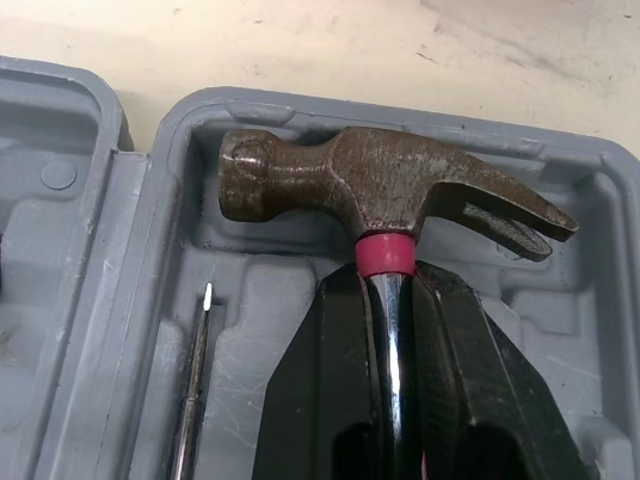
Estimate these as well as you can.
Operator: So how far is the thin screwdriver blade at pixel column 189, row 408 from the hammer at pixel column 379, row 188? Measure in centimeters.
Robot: 5.9cm.
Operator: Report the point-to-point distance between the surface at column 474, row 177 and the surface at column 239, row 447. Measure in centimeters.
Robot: 7.2cm.
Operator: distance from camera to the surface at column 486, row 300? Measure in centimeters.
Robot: 10.2cm.
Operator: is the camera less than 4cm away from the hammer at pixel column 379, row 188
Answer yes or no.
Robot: No.
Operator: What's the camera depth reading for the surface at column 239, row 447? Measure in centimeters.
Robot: 9.4cm.
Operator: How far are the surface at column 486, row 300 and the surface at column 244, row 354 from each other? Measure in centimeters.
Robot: 5.3cm.
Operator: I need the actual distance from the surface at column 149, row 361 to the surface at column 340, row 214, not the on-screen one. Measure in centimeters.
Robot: 4.9cm.
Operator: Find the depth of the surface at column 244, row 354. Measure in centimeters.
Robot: 9.9cm.
